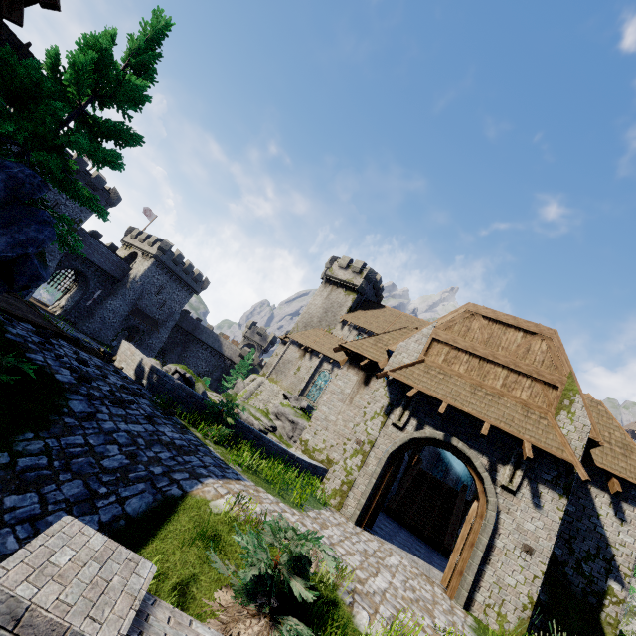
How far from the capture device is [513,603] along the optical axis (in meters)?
8.36

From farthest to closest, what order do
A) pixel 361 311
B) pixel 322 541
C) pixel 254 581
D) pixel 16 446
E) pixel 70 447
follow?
pixel 361 311 → pixel 322 541 → pixel 70 447 → pixel 16 446 → pixel 254 581

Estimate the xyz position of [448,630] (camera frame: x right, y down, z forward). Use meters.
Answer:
(2.42, 5.79, 5.89)

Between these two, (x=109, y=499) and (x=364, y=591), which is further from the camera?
(x=364, y=591)

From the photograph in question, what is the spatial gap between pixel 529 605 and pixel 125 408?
37.4 feet

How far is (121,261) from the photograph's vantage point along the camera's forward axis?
47.5 meters

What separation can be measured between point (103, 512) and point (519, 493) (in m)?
10.6

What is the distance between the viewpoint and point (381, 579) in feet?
22.4

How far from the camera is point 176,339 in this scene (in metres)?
58.8

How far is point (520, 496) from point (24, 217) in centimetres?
1460

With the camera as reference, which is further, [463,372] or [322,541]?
[463,372]

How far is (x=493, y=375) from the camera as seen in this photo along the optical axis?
11.2 m

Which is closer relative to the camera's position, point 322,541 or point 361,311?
point 322,541

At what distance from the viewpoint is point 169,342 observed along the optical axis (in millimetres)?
58062

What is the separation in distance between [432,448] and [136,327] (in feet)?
153

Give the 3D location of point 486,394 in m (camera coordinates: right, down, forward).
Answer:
(5.73, 2.58, 10.81)

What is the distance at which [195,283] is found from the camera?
55.4 m

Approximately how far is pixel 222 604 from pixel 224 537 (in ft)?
3.83

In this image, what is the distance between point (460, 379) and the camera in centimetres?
1137

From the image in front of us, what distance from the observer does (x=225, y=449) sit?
30.0 feet

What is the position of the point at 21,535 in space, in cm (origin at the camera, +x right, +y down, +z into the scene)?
(-376, 275, 403)

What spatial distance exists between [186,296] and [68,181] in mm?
49043

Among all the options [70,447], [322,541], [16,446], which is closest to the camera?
[16,446]
